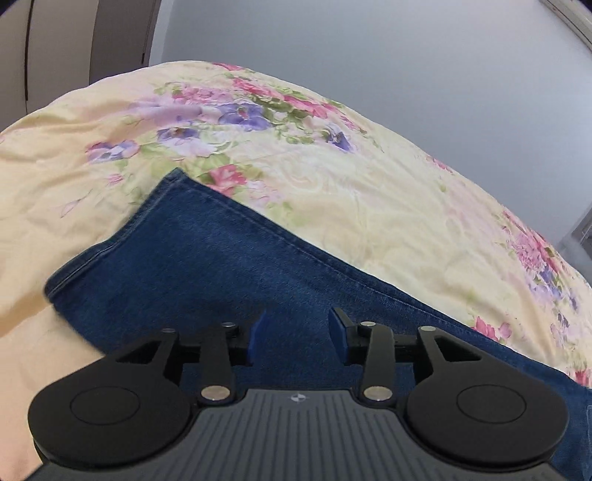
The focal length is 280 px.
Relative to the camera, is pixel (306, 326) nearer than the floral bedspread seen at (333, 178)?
yes
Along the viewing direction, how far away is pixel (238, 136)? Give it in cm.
About 39.5 cm from the camera.
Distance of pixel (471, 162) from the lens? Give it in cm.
Maybe 153.6 cm.
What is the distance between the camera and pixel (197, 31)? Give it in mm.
1687 mm, roughly.
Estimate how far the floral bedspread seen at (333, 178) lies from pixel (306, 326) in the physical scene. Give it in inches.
The distance is about 9.8 in.
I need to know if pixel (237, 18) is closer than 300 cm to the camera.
yes
